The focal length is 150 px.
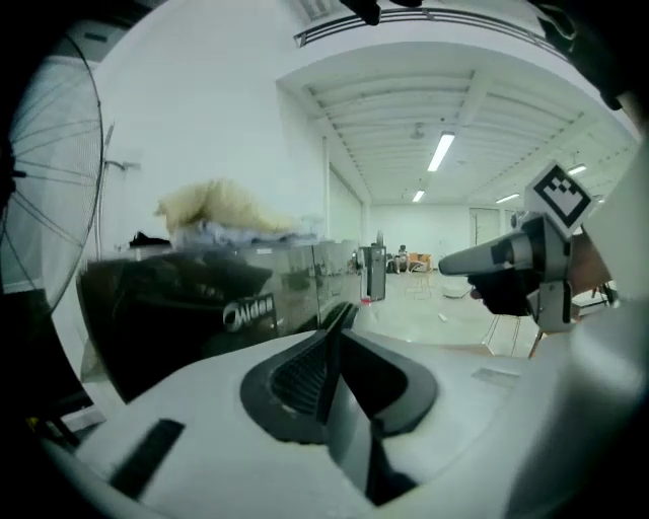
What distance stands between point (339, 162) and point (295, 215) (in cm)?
194.7

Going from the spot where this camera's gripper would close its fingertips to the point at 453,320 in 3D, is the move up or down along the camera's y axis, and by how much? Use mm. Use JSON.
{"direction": "down", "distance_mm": 835}

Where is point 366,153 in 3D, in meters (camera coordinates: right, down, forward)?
(0.739, -2.036, 2.598)

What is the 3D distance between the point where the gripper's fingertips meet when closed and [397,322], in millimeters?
2179

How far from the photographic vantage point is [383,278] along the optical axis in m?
2.740

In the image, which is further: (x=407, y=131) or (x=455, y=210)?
(x=455, y=210)

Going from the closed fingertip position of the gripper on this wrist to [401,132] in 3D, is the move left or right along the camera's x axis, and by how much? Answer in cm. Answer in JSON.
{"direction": "right", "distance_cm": 112.3}

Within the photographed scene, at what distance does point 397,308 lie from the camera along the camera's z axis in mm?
2323

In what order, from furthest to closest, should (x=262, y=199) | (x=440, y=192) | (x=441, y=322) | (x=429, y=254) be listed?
(x=429, y=254), (x=440, y=192), (x=441, y=322), (x=262, y=199)

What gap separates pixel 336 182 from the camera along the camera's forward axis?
2873 mm

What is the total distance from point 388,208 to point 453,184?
2.246m

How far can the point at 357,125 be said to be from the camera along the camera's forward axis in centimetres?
182.6

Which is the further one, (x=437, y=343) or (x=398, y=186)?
(x=398, y=186)

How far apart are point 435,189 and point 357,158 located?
9.061ft

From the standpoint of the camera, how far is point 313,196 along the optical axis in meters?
1.739

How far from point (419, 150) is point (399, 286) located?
9.730ft

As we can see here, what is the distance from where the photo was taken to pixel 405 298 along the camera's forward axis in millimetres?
2729

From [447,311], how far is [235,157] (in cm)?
312.6

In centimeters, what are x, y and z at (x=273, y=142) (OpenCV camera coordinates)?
(-45.2, -94.9, 104.1)

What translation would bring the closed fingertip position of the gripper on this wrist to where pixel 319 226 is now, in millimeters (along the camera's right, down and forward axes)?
(-34, -151, 354)

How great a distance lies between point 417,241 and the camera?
4895 mm

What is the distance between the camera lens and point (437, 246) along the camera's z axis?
4670mm

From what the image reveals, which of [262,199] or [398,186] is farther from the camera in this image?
[398,186]

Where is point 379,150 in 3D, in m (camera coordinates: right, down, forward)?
(0.963, -2.029, 2.461)

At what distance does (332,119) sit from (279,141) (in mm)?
1234

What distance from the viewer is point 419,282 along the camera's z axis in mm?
3681

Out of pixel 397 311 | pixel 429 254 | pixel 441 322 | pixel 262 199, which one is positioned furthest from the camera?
pixel 429 254
